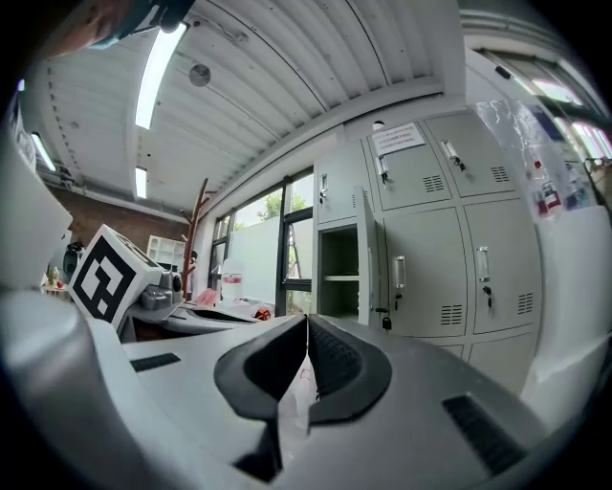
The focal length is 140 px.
Q: Give a pixel on a door, and its distance along the optical axis in feet.
A: column 368, row 259, 1 ft
Q: For this image, is the camera closer to the point at column 356, row 190 or not, when compared with the point at column 367, row 266? (Y/N)
A: N
Q: Quick one: depth of the point at column 284, row 250? Reply in plain English.
A: Looks like 6 ft.
